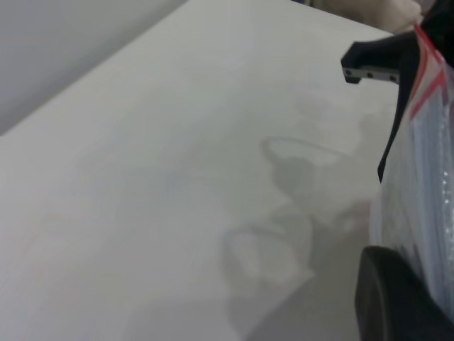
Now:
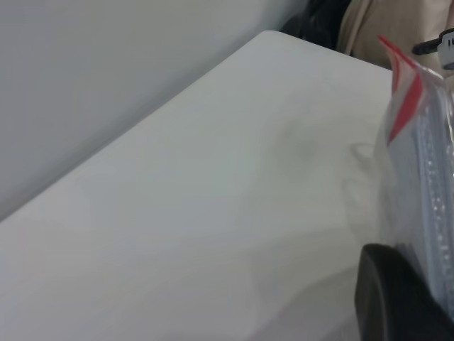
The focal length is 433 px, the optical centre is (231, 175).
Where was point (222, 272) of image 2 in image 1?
[179, 247]
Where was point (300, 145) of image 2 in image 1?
[263, 106]
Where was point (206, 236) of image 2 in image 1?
[162, 210]
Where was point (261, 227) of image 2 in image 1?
[222, 196]
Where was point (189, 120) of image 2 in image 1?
[142, 85]
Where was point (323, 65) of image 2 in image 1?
[286, 21]
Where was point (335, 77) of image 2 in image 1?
[299, 33]
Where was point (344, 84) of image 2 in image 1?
[309, 41]
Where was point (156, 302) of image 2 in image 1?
[105, 285]
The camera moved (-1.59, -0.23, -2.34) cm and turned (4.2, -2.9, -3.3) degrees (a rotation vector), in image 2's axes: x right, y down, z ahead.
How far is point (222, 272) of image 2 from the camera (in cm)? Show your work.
In image 1: (179, 247)
Lens distortion: small
Without the rotation = (179, 247) rotated by (-4.2, 2.9, 3.3) degrees = (196, 277)
Shift in x = 196 − 222 = -26 px
Pixels from centre = 196 − 231 = -35 px
Depth = (focal length × move right − pixels from centre × move ahead) / shift = (433 × (-1.59) − (-35) × (-2.34)) / (-26) = (-688.47 − 81.9) / (-26) = -770.37 / (-26) = 29.6 cm
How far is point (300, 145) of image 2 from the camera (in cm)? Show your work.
In image 1: (263, 106)
Lens distortion: small
Without the rotation = (263, 106) rotated by (-4.2, 2.9, 3.3) degrees = (288, 141)
Shift in x = 288 − 300 = -12 px
Pixels from centre = 288 − 231 = 57 px
Depth = (focal length × move right − pixels from centre × move ahead) / shift = (433 × (-1.59) − 57 × (-2.34)) / (-12) = (-688.47 − (-133.38)) / (-12) = -555.09 / (-12) = 46.3 cm
